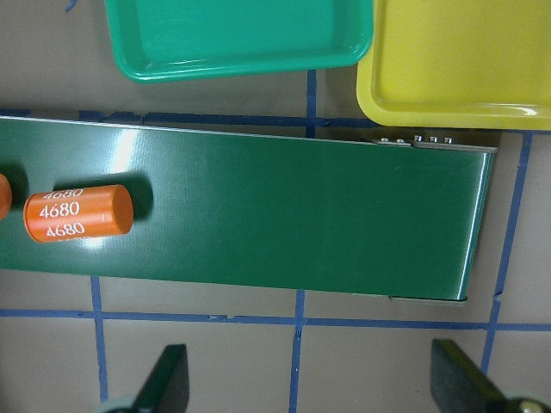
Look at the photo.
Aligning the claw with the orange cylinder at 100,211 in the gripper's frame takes 16.9 centimetres left and 3.2 centimetres up.
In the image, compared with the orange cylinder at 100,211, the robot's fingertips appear lower.
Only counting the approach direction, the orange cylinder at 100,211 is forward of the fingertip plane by 19.8 centimetres.
